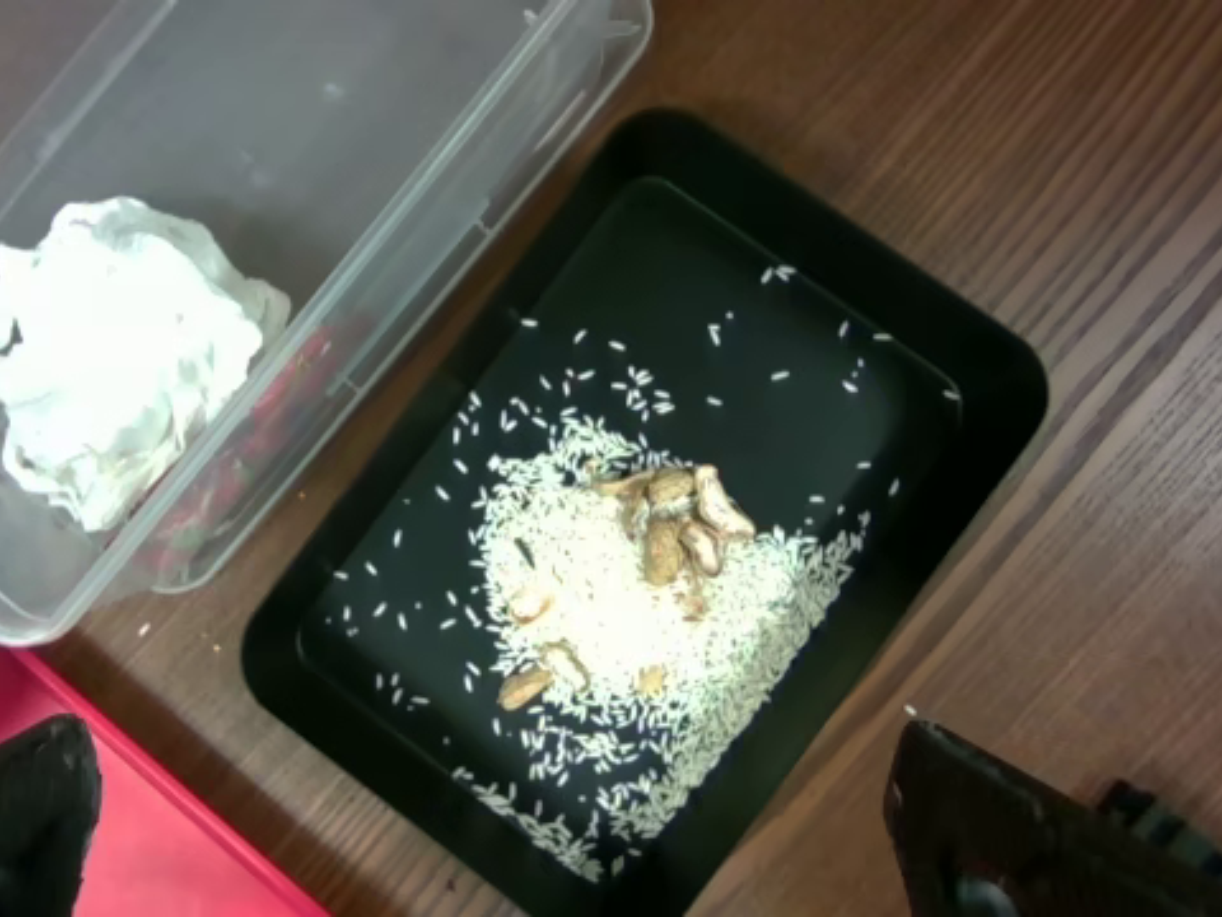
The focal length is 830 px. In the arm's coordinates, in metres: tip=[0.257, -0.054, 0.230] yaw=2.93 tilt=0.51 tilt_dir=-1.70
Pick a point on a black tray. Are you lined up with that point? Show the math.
Black tray: at (670, 230)
Going straight down, the gripper lands at: (520, 592)
Gap right in the picture: about 0.061 m
Gap up in the picture: about 0.147 m
Picture right, in the arm's axes = (cos(yaw), sin(yaw)) = (cos(2.93), sin(2.93)) = (-0.978, 0.210)
Picture up, in the arm's axes = (-sin(yaw), cos(yaw)) = (-0.210, -0.978)
Move = gap right * picture right + gap up * picture up = 0.061 * (-0.978, 0.210) + 0.147 * (-0.210, -0.978) = (-0.091, -0.131) m
Target = tip + move = (0.257, -0.054) + (-0.091, -0.131) = (0.166, -0.185) m
Length of the move = sqrt((-0.091)^2 + (-0.131)^2) = 0.160 m
Lined up (within 0.02 m)? 0.160 >= 0.02, so no
